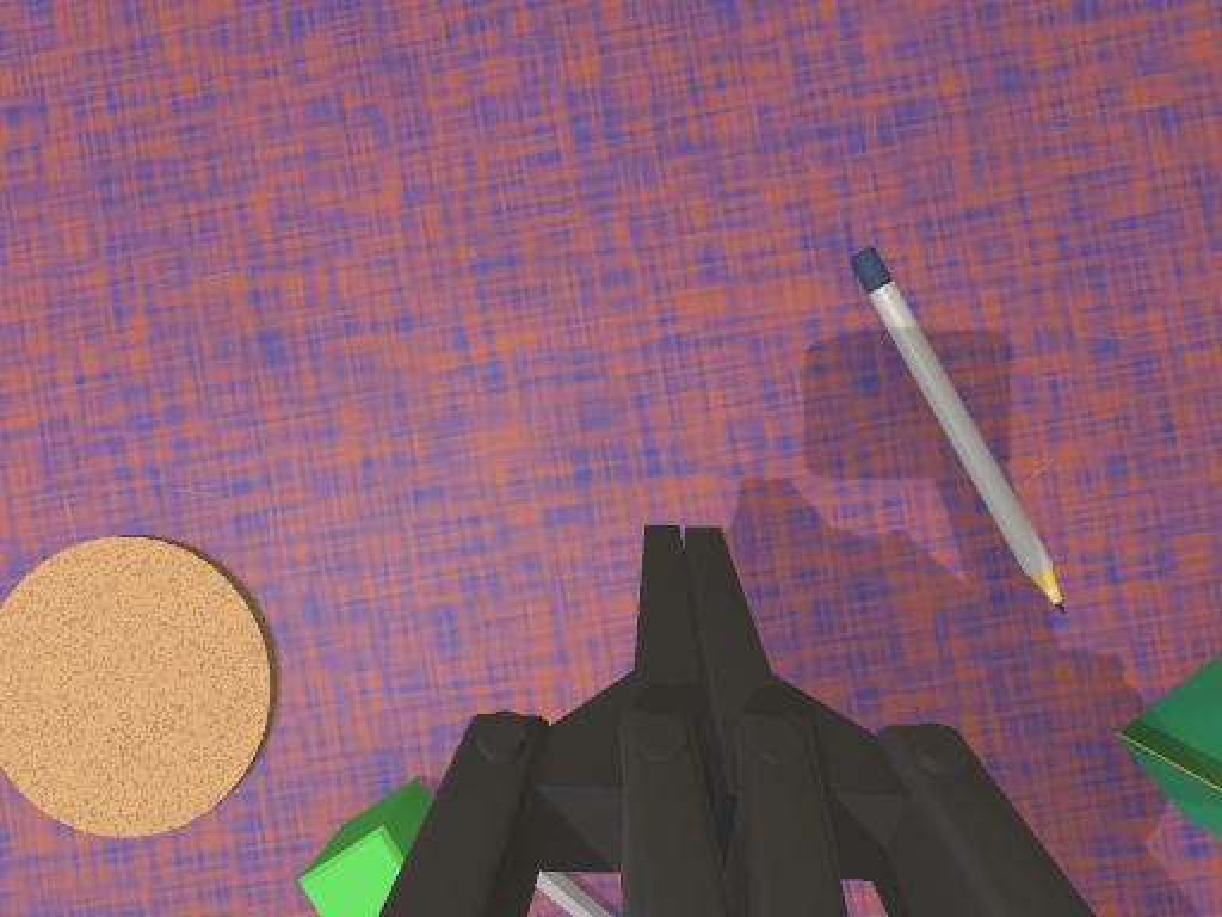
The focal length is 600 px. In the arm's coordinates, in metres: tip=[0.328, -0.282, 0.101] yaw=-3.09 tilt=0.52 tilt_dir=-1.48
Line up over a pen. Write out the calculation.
Pen: at (955, 421)
Going straight down, the gripper lands at: (657, 518)
Gap right in the picture ≈ 0.082 m
Gap up in the picture ≈ 0.030 m
Picture right, in the arm's axes = (cos(yaw), sin(yaw)) = (cos(-3.09), sin(-3.09)) = (-0.999, -0.052)
Picture up, in the arm's axes = (-sin(yaw), cos(yaw)) = (0.052, -0.999)
Move = gap right × picture right + gap up × picture up = 0.082 × (-0.999, -0.052) + 0.030 × (0.052, -0.999) = (-0.080, -0.034) m
Target = tip + move = (0.328, -0.282) + (-0.080, -0.034) = (0.248, -0.316) m
Length of the move = √((-0.080)² + (-0.034)²) = 0.087 m
Lined up before moving (within 0.02 m)? 0.087 ≥ 0.02, so no
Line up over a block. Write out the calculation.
Block: at (366, 856)
Going straight down, the gripper lands at: (657, 518)
Gap right in the picture ≈ -0.072 m
Gap up in the picture ≈ -0.084 m
Picture right, in the arm's axes = (cos(yaw), sin(yaw)) = (cos(-3.09), sin(-3.09)) = (-0.999, -0.052)
Picture up, in the arm's axes = (-sin(yaw), cos(yaw)) = (0.052, -0.999)
Move = gap right × picture right + gap up × picture up = -0.072 × (-0.999, -0.052) + (-0.084) × (0.052, -0.999) = (0.068, 0.088) m
Target = tip + move = (0.328, -0.282) + (0.068, 0.088) = (0.396, -0.194) m
Length of the move = √(0.068² + 0.088²) = 0.111 m
Lined up before moving (within 0.02 m)? 0.111 ≥ 0.02, so no
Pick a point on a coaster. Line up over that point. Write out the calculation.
Coaster: at (132, 684)
Going straight down, the gripper lands at: (657, 518)
Gap right in the picture ≈ -0.153 m
Gap up in the picture ≈ -0.052 m
Picture right, in the arm's axes = (cos(yaw), sin(yaw)) = (cos(-3.09), sin(-3.09)) = (-0.999, -0.052)
Picture up, in the arm's axes = (-sin(yaw), cos(yaw)) = (0.052, -0.999)
Move = gap right × picture right + gap up × picture up = -0.153 × (-0.999, -0.052) + (-0.052) × (0.052, -0.999) = (0.150, 0.060) m
Target = tip + move = (0.328, -0.282) + (0.150, 0.060) = (0.478, -0.222) m
Length of the move = √(0.150² + 0.060²) = 0.162 m
Lined up before moving (within 0.02 m)? 0.162 ≥ 0.02, so no
